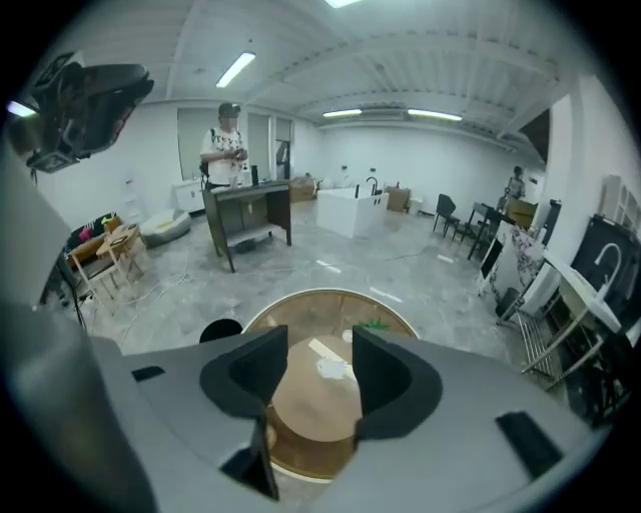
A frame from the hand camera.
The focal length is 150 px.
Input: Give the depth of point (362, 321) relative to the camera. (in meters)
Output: 0.56
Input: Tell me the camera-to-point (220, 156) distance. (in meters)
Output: 1.12
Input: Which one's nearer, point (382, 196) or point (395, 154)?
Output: point (382, 196)
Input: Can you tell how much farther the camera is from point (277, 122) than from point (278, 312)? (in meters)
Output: 3.05
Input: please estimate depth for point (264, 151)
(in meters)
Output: 3.70
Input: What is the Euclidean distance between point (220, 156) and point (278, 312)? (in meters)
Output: 1.50
